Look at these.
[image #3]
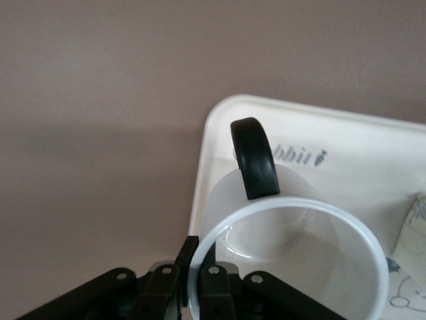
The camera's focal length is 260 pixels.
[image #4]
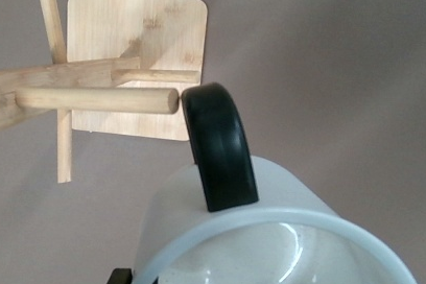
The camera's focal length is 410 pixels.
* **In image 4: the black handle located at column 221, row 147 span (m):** 0.038
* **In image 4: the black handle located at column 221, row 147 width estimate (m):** 0.016
